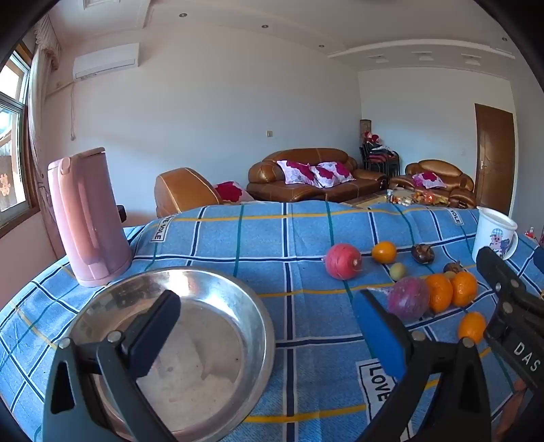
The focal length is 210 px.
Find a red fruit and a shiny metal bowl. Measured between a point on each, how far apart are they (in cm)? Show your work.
Red fruit: pixel (342, 260), depth ≈ 25.1 cm
Shiny metal bowl: pixel (206, 379), depth ≈ 14.4 cm
Difference in the image plane ≈ 17.7 cm
Depth difference = 25.1 - 14.4 = 10.7 cm
Total distance = √(difference in the image plane² + depth difference²) = √(17.7² + 10.7²) = 20.7 cm
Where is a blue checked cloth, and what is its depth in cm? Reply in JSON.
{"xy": [272, 246], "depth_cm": 33.5}
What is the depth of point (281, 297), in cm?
24.6
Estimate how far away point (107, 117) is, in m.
1.476
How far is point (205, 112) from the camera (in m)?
2.118
